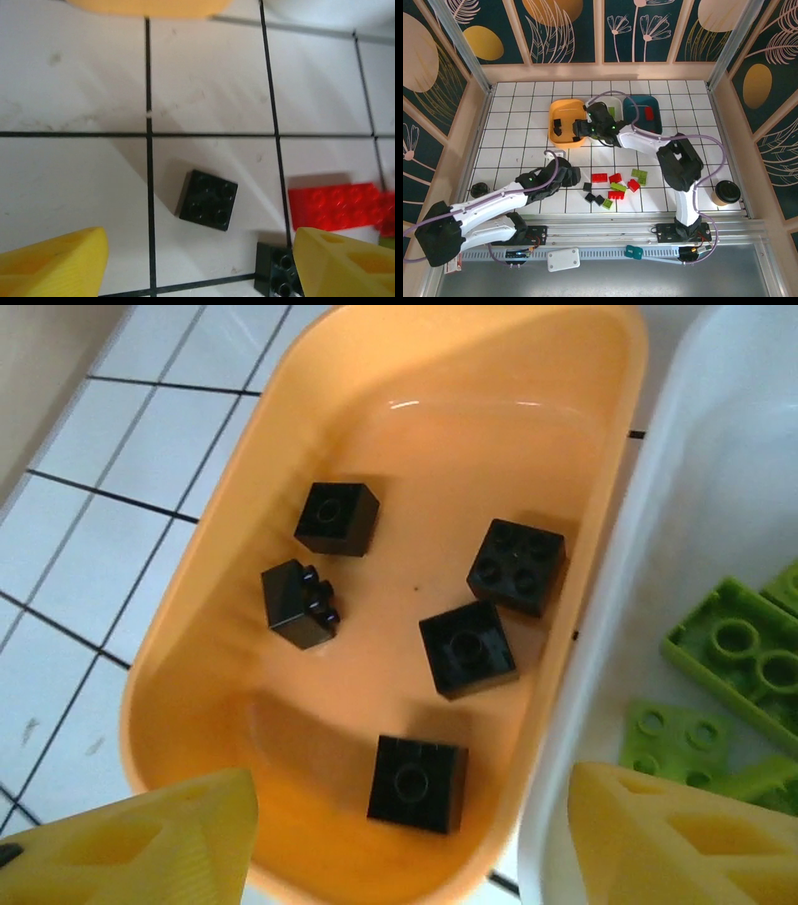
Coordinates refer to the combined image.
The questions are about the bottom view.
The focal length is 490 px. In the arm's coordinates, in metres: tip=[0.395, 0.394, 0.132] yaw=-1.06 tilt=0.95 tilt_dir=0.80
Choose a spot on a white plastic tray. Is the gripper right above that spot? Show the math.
White plastic tray: at (697, 493)
Spot straight below the gripper: (515, 813)
Gap right in the image ~ 0.087 m
Gap up in the image ~ 0.117 m
Image right, in the arm's axes = (cos(yaw), sin(yaw)) = (cos(-1.06), sin(-1.06)) = (0.489, -0.872)
Image up, in the arm's axes = (-sin(yaw), cos(yaw)) = (0.872, 0.489)
Move = gap right * image right + gap up * image up = 0.087 * (0.489, -0.872) + 0.117 * (0.872, 0.489) = (0.145, -0.019) m
Target = tip + move = (0.395, 0.394) + (0.145, -0.019) = (0.540, 0.375) m
Distance to move = sqrt(0.145**2 + (-0.019)**2) = 0.146 m
Lined up (within 0.02 m)? 0.146 >= 0.02, so no
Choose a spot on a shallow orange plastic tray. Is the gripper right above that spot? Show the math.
Shallow orange plastic tray: at (374, 380)
Spot straight below the gripper: (515, 813)
Gap right in the image ~ -0.045 m
Gap up in the image ~ 0.213 m
Image right, in the arm's axes = (cos(yaw), sin(yaw)) = (cos(-1.06), sin(-1.06)) = (0.489, -0.872)
Image up, in the arm's axes = (-sin(yaw), cos(yaw)) = (0.872, 0.489)
Move = gap right * image right + gap up * image up = -0.045 * (0.489, -0.872) + 0.213 * (0.872, 0.489) = (0.164, 0.143) m
Target = tip + move = (0.395, 0.394) + (0.164, 0.143) = (0.559, 0.537) m
Distance to move = sqrt(0.164**2 + 0.143**2) = 0.218 m
Lined up (within 0.02 m)? 0.218 >= 0.02, so no
